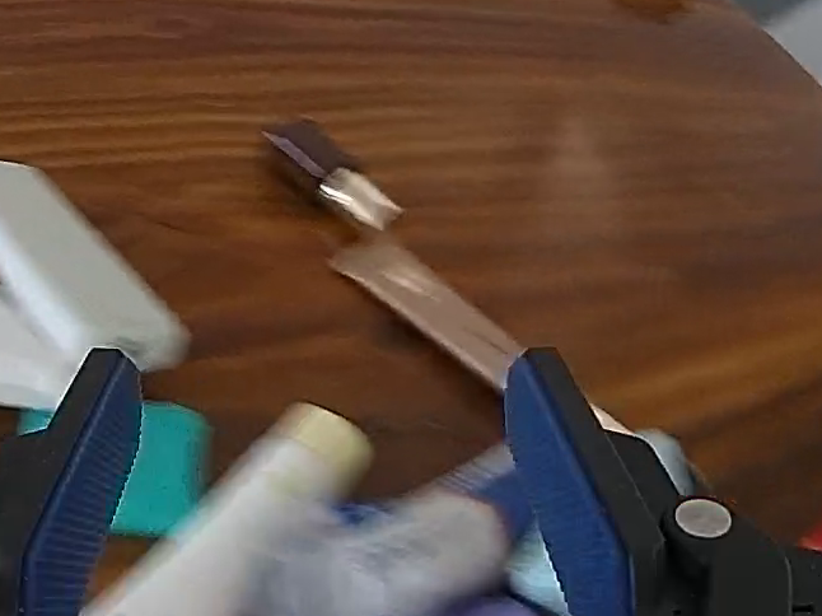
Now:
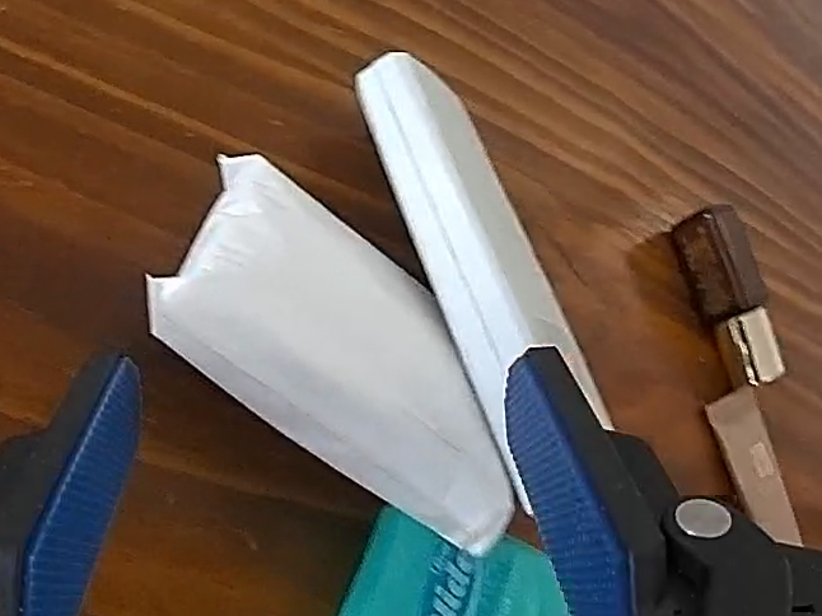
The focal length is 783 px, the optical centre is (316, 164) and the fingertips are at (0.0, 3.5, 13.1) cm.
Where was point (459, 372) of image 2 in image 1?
[22, 320]
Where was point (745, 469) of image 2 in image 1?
[395, 293]
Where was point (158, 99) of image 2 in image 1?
out of view
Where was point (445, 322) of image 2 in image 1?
[11, 297]
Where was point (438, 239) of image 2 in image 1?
out of view
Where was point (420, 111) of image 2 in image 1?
out of view
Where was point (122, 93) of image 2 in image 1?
out of view
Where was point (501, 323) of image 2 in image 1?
[33, 285]
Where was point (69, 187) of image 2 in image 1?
out of view
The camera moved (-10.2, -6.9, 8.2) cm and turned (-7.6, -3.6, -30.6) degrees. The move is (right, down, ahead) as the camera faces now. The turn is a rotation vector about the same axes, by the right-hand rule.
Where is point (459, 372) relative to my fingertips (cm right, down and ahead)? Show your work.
Same point in image 1: (22, 320)
Lens distortion: too large to triangulate
Estimated depth ≈ 14.0 cm
Right of the camera ≈ 2.7 cm
Down from the camera ≈ 3.9 cm
From the fingertips = (right, down, depth) - fingertips = (2.7, 3.9, 14.0) - (0.0, 3.5, 13.1) = (2.7, 0.4, 0.9) cm
Between the fingers? maybe
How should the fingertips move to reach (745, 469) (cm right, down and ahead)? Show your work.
Same point in image 1: (395, 293)
Lens distortion: too large to triangulate
Estimated depth ≈ 19.9 cm
Right of the camera ≈ 13.0 cm
Down from the camera ≈ 9.3 cm
From the fingertips = (right, down, depth) - fingertips = (13.0, 9.3, 19.9) - (0.0, 3.5, 13.1) = (13.0, 5.8, 6.8) cm
Between the fingers? no
